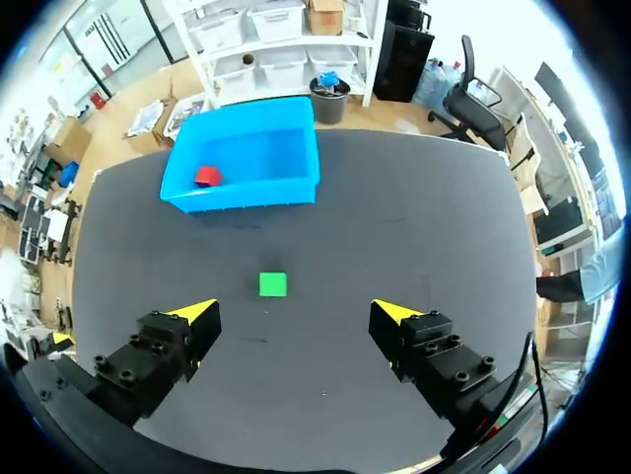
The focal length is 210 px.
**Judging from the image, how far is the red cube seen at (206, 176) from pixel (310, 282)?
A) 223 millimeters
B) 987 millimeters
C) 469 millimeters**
A

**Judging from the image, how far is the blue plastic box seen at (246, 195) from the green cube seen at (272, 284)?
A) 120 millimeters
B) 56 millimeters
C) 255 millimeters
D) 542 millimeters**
A

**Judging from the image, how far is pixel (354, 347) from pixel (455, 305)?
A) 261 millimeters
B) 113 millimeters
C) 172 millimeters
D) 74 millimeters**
C

